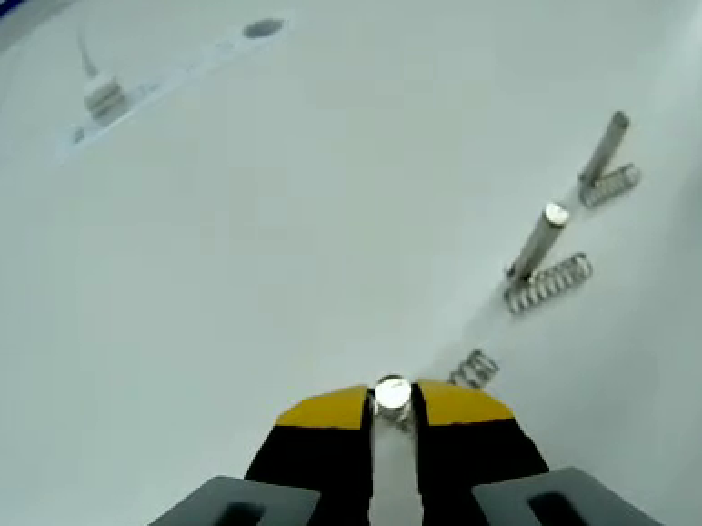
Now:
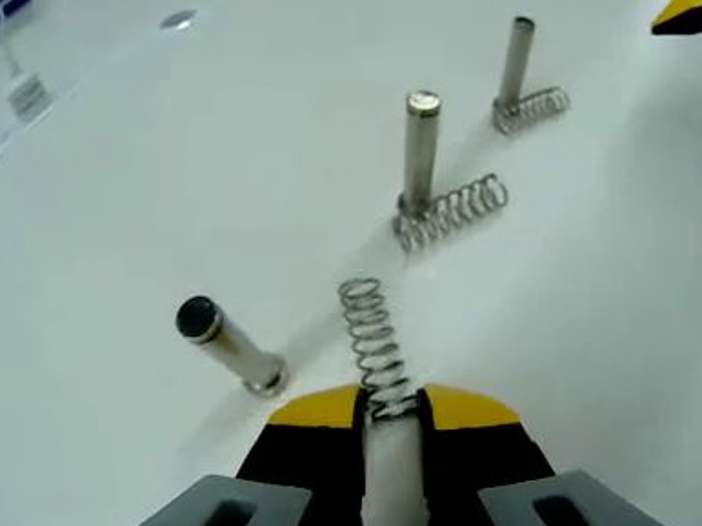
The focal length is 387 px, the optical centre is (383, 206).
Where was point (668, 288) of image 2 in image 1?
[695, 351]
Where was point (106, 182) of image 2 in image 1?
[218, 215]
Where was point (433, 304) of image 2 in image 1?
[530, 358]
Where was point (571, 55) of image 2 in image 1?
[643, 120]
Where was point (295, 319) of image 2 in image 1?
[424, 366]
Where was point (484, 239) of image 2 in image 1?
[569, 305]
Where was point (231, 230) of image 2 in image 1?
[363, 282]
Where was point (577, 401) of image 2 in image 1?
[621, 435]
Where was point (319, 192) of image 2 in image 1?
[439, 253]
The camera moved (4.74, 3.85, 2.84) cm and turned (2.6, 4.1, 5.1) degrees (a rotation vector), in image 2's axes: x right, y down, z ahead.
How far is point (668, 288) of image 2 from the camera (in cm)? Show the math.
Same point in image 1: (695, 351)
Lens distortion: too large to triangulate
Estimated depth ~ 13.9 cm
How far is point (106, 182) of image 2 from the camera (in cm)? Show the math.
Same point in image 1: (218, 215)
Lens distortion: too large to triangulate
Estimated depth ~ 18.3 cm
